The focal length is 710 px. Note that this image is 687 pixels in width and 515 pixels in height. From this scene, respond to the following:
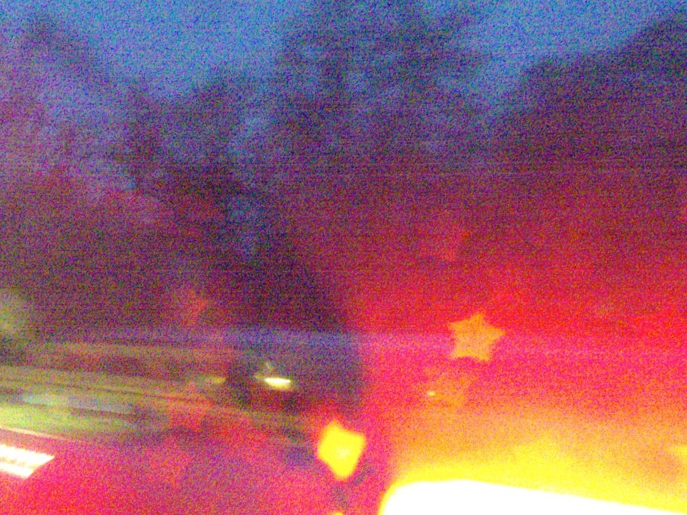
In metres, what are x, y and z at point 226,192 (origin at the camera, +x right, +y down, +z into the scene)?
(-8.40, -4.48, 49.77)

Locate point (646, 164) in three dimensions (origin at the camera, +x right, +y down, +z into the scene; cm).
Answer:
(837, -249, 2177)

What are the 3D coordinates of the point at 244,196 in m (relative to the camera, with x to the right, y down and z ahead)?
(-7.70, -4.56, 54.35)

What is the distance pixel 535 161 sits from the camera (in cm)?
2381

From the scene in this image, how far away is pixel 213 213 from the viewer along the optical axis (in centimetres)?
5838

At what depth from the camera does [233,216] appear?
56.0 meters

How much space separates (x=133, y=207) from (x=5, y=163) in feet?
56.4

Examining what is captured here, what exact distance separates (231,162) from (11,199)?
927 inches

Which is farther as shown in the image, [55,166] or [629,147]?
[55,166]

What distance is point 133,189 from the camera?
50.9 m

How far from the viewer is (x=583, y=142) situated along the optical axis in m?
23.7

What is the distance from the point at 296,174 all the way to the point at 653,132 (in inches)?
1066

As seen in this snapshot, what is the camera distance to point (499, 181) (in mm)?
27022

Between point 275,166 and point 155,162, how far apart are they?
442 inches

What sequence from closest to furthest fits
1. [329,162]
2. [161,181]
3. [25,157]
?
[329,162] < [161,181] < [25,157]

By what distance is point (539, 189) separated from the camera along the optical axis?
2345 centimetres

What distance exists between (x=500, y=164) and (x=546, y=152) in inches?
52.6

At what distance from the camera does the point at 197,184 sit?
169 ft

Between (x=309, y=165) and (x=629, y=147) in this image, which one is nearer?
(x=629, y=147)

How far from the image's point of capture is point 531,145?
906 inches

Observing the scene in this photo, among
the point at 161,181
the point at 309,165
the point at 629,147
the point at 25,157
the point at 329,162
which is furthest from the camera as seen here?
the point at 25,157

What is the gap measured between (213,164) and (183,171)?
3.29 metres

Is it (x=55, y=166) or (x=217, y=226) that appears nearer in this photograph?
(x=217, y=226)
